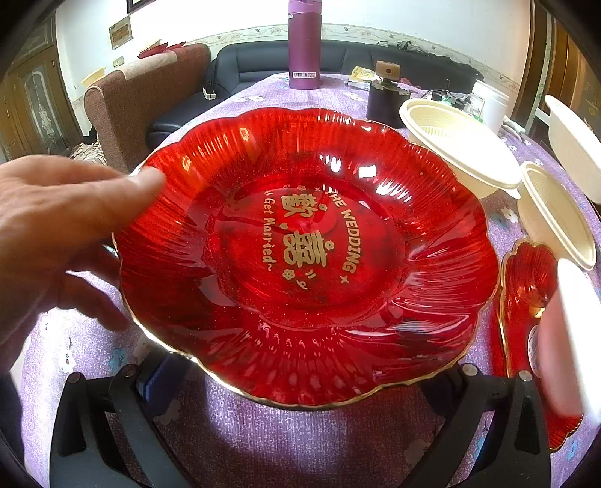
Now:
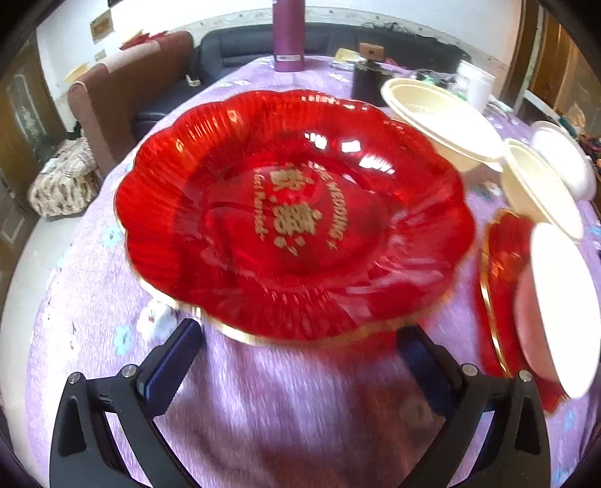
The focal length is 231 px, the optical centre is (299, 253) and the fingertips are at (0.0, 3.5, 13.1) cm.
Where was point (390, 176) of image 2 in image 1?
[408, 204]
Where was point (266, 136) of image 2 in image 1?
[278, 156]
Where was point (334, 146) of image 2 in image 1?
[350, 170]
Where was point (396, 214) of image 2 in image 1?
[414, 247]
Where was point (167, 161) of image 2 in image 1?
[173, 178]
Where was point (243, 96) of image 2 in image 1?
[256, 112]
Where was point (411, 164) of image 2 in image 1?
[430, 192]
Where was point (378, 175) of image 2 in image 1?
[395, 202]
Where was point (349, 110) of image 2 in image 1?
[366, 132]
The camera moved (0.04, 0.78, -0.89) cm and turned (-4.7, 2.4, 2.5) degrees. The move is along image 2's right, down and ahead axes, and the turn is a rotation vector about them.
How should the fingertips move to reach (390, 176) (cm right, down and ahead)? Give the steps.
Match in image 1: (408, 204)
Lens distortion: small
Corrected for the turn = (408, 204) rotated by (4.7, -2.4, -2.5) degrees = (396, 180)
Shift in x = 396 - 390 = 6 px, too small to triangulate
Estimated depth: about 15.2 cm
Right of the camera: about 6.6 cm
Down from the camera: about -5.5 cm
From the fingertips = (right, down, depth) - fingertips = (6.6, -5.5, 15.2) - (0.0, 3.5, 13.1) = (6.6, -9.0, 2.1) cm
If I closed now, would that point be between the fingertips? no
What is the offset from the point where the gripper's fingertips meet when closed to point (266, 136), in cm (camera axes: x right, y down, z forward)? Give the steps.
Match in image 1: (278, 156)
Lens distortion: too large to triangulate
Estimated depth: about 17.0 cm
Right of the camera: about -2.7 cm
Down from the camera: about -9.5 cm
From the fingertips = (right, down, depth) - fingertips = (-2.7, -9.5, 17.0) - (0.0, 3.5, 13.1) = (-2.7, -13.0, 3.9) cm
If I closed now, would that point be between the fingertips? no
